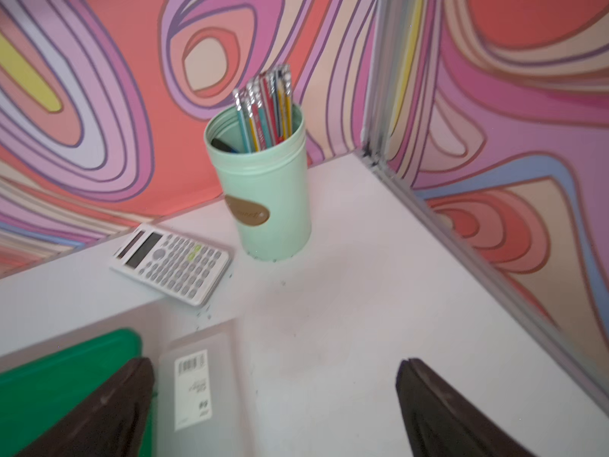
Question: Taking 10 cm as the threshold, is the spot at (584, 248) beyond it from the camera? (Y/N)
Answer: Y

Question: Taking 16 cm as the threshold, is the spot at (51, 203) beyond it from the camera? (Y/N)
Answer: Y

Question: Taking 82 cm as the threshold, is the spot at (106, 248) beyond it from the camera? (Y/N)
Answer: N

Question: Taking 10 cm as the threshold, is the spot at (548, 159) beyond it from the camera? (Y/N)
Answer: Y

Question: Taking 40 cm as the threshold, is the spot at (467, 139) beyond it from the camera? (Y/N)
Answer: N

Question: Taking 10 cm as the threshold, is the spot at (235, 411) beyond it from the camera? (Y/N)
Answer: Y

